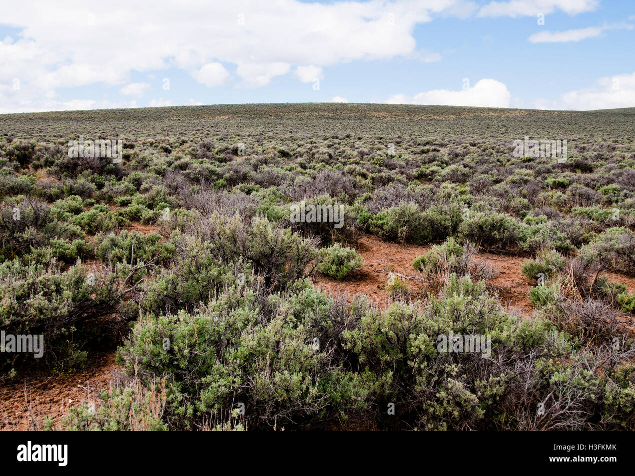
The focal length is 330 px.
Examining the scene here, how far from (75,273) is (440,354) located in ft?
11.8

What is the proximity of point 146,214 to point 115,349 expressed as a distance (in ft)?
16.1

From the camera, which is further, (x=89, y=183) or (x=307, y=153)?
(x=307, y=153)

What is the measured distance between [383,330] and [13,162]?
1547cm

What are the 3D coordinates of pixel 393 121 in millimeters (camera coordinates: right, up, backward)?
(11973, 18425, -52336)

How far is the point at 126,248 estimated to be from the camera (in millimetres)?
5052

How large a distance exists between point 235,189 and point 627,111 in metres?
87.6

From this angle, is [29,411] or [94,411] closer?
[94,411]

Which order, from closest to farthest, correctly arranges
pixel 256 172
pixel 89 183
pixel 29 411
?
pixel 29 411
pixel 89 183
pixel 256 172

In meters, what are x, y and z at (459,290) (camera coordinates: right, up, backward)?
(1.63, -0.60, -3.82)

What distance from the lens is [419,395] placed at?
8.10ft

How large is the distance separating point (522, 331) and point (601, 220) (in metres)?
7.00

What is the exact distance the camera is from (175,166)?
42.4ft

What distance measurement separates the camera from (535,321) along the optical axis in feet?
10.2

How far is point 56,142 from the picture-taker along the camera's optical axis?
19.2 m

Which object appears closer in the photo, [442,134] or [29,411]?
[29,411]

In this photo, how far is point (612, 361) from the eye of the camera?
9.25ft

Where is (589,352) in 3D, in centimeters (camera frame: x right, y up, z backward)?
(225, -95, -276)

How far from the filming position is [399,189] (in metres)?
9.01

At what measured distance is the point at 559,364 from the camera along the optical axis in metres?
2.61

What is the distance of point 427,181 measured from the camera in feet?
43.9

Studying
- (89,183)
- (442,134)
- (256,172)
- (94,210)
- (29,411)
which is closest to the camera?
(29,411)

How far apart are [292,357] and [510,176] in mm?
12461
